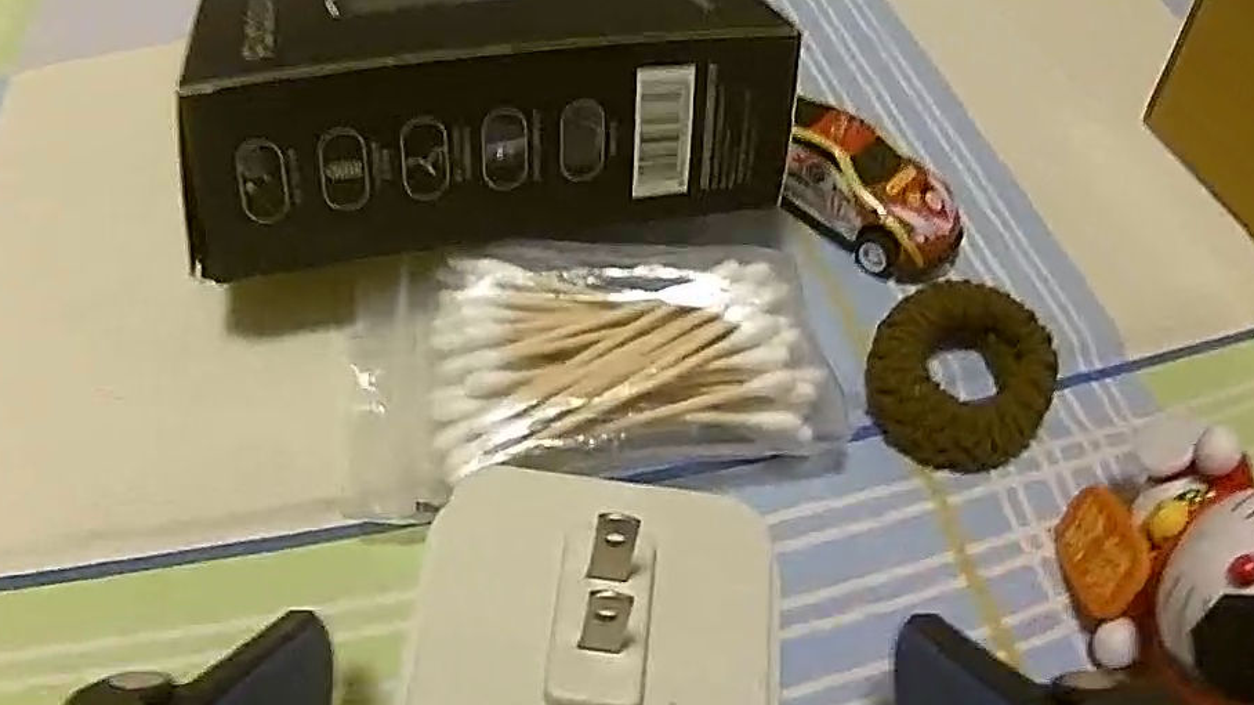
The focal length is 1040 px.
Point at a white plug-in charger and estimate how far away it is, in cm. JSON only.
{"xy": [593, 650], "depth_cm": 13.2}
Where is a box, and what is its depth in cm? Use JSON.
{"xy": [386, 108], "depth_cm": 18.9}
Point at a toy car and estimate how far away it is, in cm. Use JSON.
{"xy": [847, 183], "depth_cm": 24.4}
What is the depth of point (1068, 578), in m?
0.20
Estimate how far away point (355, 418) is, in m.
0.21
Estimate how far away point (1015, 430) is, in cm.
21.7
